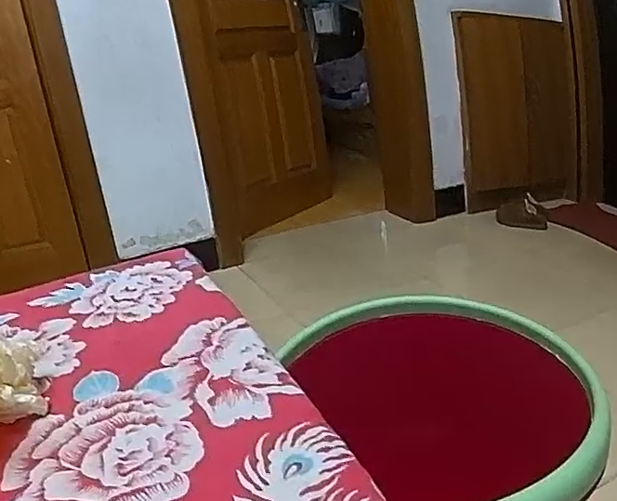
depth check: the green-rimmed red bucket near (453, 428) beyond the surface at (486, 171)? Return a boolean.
false
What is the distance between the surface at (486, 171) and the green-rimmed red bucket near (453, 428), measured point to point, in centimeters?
222.3 cm
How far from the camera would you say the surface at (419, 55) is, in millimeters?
2231 mm
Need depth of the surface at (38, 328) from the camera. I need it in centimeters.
43.5 cm
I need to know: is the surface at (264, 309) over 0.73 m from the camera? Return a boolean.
true
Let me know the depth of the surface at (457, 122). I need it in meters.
2.400 m
